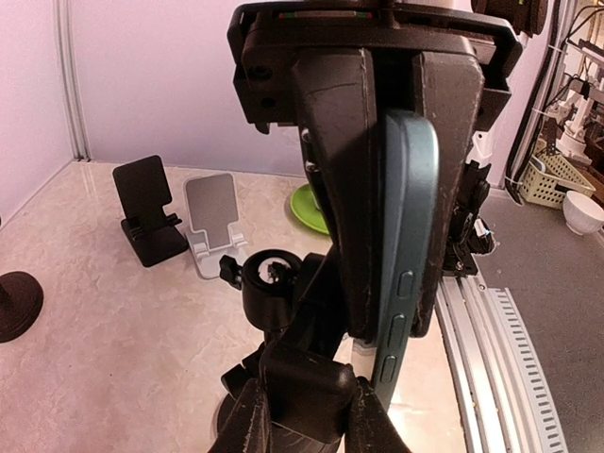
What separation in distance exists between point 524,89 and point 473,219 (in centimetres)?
35.3

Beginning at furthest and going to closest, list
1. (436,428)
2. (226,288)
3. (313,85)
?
(226,288), (436,428), (313,85)

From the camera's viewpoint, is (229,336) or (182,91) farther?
(182,91)

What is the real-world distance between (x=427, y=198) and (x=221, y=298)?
355 mm

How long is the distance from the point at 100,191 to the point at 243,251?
0.33 m

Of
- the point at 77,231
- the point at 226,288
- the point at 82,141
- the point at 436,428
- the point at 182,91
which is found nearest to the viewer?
the point at 436,428

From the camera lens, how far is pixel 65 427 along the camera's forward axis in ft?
0.73

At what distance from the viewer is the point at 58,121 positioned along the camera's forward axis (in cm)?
57.7

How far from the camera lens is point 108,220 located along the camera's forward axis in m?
0.47

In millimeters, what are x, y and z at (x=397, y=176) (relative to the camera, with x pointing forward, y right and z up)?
(65, 19, 10)

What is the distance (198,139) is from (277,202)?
0.26 meters

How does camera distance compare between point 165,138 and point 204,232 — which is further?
point 165,138

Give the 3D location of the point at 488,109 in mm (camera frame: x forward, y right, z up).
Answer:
(107, 70, 44)

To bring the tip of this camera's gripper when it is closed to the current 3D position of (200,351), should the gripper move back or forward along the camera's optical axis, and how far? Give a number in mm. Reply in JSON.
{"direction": "forward", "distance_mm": 229}

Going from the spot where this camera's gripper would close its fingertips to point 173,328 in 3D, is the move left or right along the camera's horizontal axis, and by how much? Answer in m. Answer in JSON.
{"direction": "left", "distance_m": 0.146}

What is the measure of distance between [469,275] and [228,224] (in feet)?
1.15

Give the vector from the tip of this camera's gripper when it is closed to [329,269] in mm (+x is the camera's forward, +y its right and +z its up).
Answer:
(16, 8, 37)

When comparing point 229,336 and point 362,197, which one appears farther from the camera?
point 229,336

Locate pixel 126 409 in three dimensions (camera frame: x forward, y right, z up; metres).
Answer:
(0.256, -0.169, -0.174)

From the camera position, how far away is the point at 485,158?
1.325ft

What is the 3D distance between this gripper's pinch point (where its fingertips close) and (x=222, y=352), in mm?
260

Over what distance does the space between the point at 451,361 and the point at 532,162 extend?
0.54 metres

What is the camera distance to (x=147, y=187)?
399 mm

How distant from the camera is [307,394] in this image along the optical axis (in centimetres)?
7.5

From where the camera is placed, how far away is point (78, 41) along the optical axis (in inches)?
20.67

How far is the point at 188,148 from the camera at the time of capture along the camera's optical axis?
0.68 m

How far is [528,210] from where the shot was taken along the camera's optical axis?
622 mm
